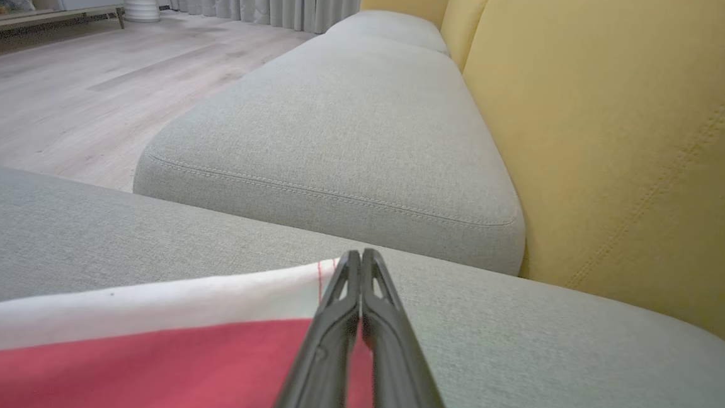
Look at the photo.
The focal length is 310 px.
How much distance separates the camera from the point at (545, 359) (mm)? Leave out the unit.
195
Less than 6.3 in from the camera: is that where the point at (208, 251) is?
Nope.
